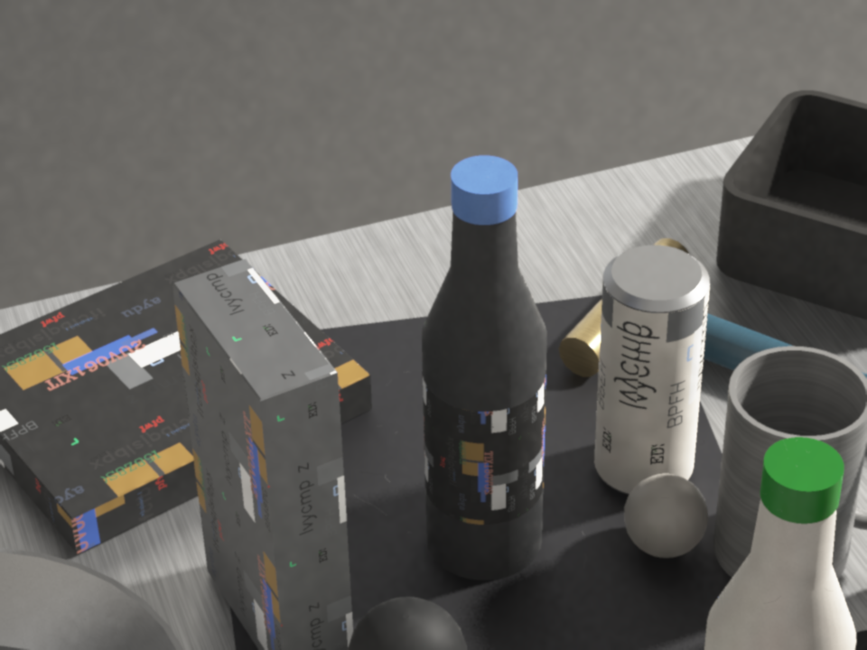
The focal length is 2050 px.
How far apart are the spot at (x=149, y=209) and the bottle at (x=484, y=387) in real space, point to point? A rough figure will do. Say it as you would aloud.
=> One thousand eight hundred eighty-six millimetres
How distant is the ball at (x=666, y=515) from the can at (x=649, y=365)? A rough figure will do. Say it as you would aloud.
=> Seventy-six millimetres
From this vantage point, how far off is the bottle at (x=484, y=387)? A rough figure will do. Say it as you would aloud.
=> Nine hundred sixty-two millimetres
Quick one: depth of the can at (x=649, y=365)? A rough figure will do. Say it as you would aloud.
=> One thousand twenty-six millimetres
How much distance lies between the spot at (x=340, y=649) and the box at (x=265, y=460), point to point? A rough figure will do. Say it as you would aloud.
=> One hundred forty-one millimetres
